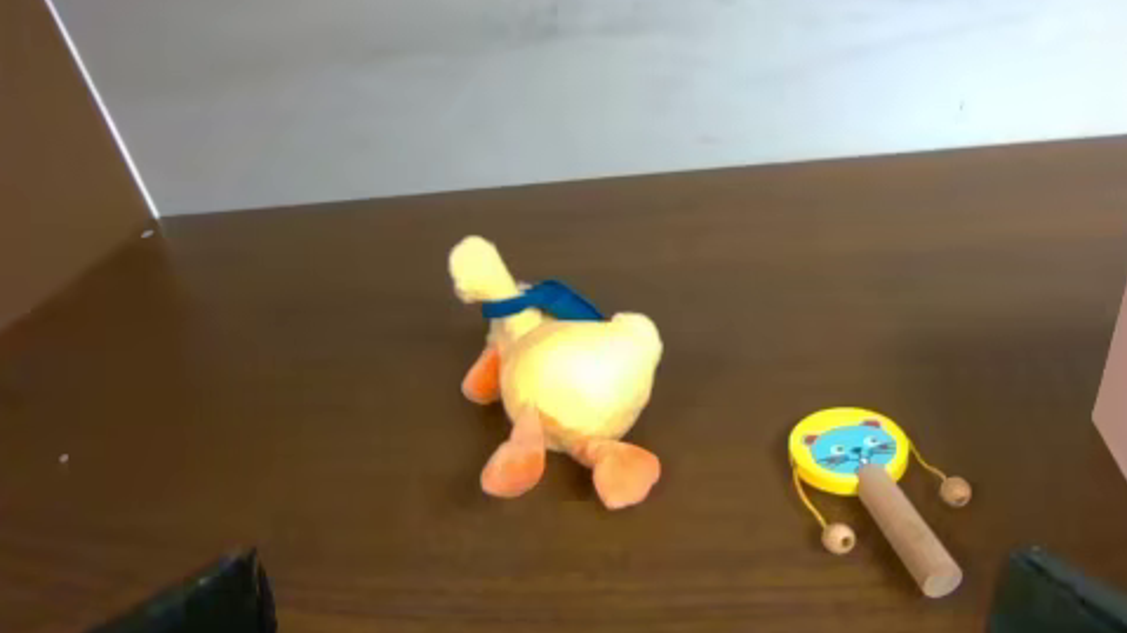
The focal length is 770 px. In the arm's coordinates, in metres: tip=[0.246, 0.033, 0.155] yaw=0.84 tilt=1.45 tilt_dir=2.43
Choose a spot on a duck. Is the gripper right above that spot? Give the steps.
Duck: pixel (563, 380)
Where the gripper would land: below the picture
Offset right in the picture ≈ -0.048 m
Offset up in the picture ≈ 0.204 m
Picture right, in the arm's axes = (cos(yaw), sin(yaw)) = (cos(0.84), sin(0.84)) = (0.667, 0.745)
Picture up, in the arm's axes = (-sin(yaw), cos(yaw)) = (-0.745, 0.667)
Move = offset right * picture right + offset up * picture up = -0.048 * (0.667, 0.745) + 0.204 * (-0.745, 0.667) = (-0.184, 0.100) m
New position = tip + move = (0.246, 0.033) + (-0.184, 0.100) = (0.062, 0.133) m
Length of the move = sqrt((-0.184)^2 + 0.100^2) = 0.209 m
Lined up (within 0.02 m)? 0.209 >= 0.02, so no
